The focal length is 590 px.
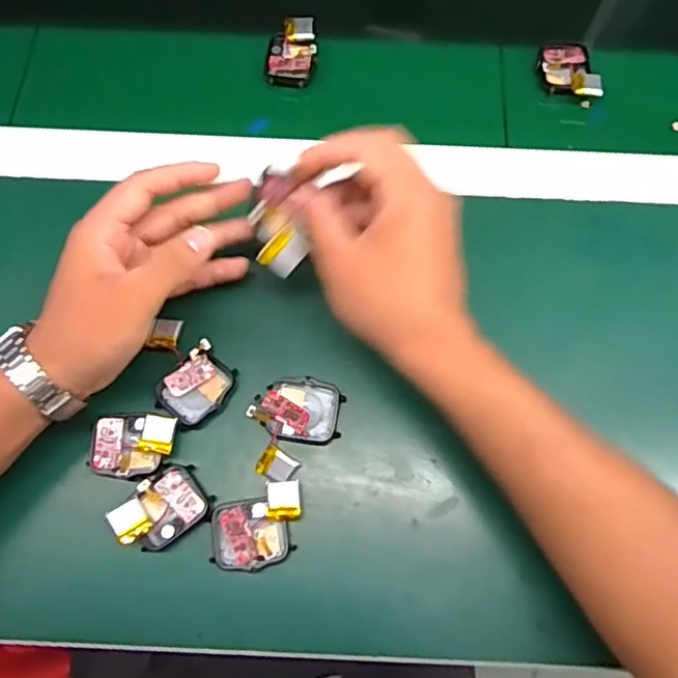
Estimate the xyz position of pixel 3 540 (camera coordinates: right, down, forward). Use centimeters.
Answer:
(-20.1, 12.1, 35.2)

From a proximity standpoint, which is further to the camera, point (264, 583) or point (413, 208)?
point (264, 583)

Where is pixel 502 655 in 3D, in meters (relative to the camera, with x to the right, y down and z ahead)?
(0.092, 0.178, 0.330)

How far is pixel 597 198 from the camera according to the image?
415mm

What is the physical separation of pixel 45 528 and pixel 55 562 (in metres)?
0.02

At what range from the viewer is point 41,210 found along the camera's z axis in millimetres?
420

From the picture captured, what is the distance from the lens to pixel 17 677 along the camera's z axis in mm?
695

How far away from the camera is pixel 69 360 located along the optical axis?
306 mm

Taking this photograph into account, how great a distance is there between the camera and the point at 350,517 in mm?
352

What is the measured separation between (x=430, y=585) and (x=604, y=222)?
271 mm

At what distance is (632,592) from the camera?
0.28 m

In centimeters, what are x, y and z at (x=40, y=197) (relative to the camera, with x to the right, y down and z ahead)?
(-21.2, -10.1, 41.8)

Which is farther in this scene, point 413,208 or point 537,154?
point 537,154

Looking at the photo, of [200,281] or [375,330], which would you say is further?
[200,281]

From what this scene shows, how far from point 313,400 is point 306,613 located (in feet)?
0.40

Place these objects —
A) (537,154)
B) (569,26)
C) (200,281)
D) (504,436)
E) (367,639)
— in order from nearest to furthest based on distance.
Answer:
(504,436)
(367,639)
(200,281)
(537,154)
(569,26)

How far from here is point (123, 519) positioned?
335 mm

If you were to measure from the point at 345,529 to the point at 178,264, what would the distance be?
0.594 ft

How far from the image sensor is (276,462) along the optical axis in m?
0.35

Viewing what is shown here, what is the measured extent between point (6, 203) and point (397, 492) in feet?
1.09

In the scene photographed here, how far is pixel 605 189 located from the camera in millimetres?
417

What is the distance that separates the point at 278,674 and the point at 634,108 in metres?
0.49

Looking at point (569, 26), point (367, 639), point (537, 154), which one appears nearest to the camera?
point (367, 639)
